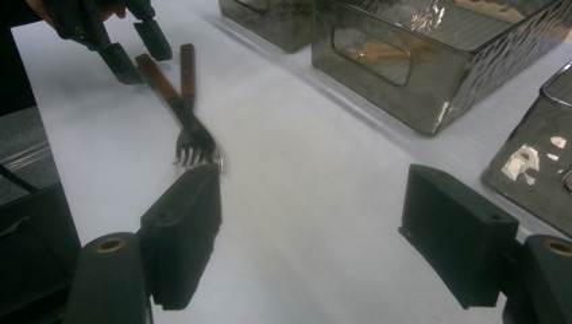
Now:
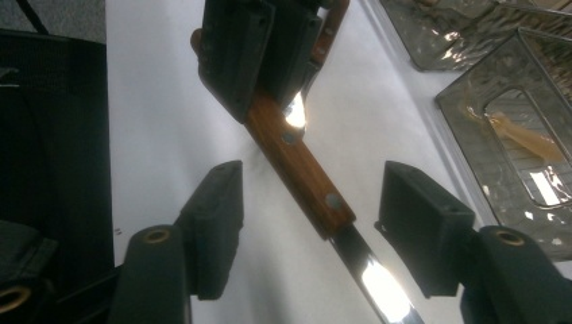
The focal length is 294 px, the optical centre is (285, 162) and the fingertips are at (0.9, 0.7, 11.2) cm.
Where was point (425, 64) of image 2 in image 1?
[293, 45]
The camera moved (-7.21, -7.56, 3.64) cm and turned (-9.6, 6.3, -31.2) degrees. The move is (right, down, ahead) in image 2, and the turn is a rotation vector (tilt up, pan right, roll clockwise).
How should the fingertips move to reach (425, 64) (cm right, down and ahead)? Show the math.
Match in image 1: (293, 45)
Lens distortion: small
With the camera's turn undone = (293, 45) rotated by (9.6, -6.3, 31.2) degrees = (339, 2)
Parallax in x = 339 - 425 = -86 px
Pixels from centre = 339 - 285 = 54 px
Depth = (focal length × move right - pixels from centre × move ahead) / parallax = (294 × (-7.21) - 54 × 3.64) / (-86) = (-2119.74 - 196.56) / (-86) = -2316.3 / (-86) = 26.9 cm
Right of the camera ≈ 13.0 cm
Down from the camera ≈ -9.1 cm
From the fingertips = (right, down, depth) - fingertips = (13.0, -9.1, 26.9) - (0.9, 0.7, 11.2) = (12.1, -9.8, 15.7) cm
If I closed now, would that point be between the fingertips? no
